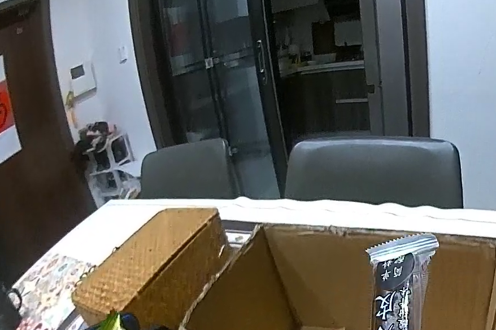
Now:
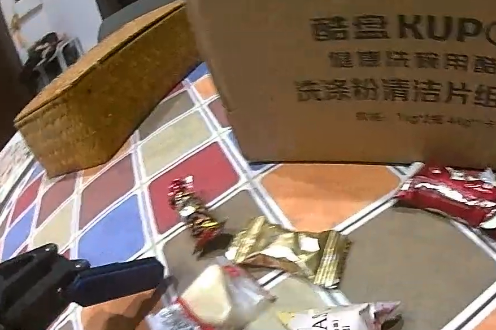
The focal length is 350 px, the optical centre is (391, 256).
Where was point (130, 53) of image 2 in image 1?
[162, 281]
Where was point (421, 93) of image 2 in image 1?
out of view
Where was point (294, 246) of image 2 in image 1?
out of view
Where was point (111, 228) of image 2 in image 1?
out of view
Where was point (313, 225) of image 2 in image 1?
out of view
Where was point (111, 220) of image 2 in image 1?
out of view
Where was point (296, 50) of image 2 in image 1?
out of view
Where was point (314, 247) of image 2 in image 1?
out of view
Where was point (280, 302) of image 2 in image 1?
out of view
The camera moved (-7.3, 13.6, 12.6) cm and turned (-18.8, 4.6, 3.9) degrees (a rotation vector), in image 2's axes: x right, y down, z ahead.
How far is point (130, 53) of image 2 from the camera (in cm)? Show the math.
In image 1: (162, 281)
Lens distortion: too large to triangulate
Depth ~ 23.2 cm
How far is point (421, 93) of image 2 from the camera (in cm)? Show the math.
In image 1: out of view, so can't triangulate
Depth ~ 15.5 cm
